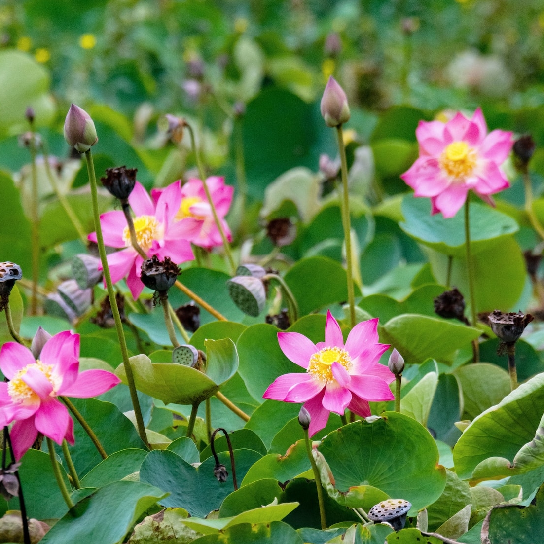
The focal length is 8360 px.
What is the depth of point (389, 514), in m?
12.55
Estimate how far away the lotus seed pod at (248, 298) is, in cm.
1305.7
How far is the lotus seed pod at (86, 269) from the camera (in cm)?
1322.5
